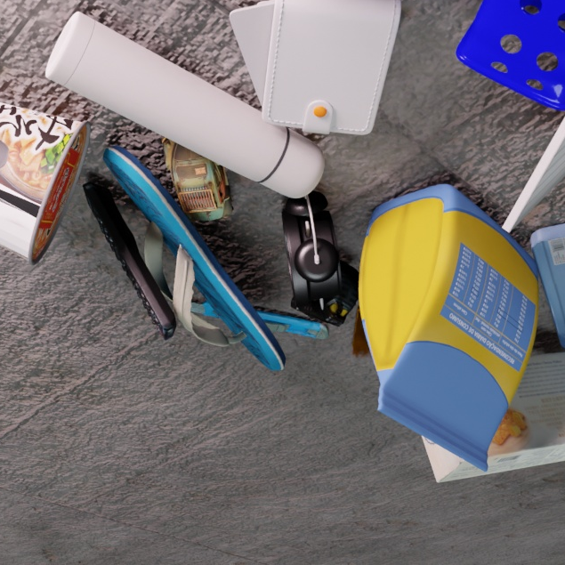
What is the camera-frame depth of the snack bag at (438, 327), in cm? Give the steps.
Edges: (449, 184), (449, 451)
Physical size across the line of sight ≈ 23.5 cm
Apparent size = 451 - 184 = 267 px
Focal length ≈ 820 px
Distance from the camera = focal length · physical size / apparent size = 820 · 23.5 / 267 = 72.2 cm
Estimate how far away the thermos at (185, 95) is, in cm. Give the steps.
Edges: (57, 41), (321, 176)
Physical size across the line of sight ≈ 22.9 cm
Apparent size = √((321 - 57)² + (176 - 41)²) = 297 px
Distance from the camera = focal length · physical size / apparent size = 820 · 22.9 / 297 = 63.2 cm
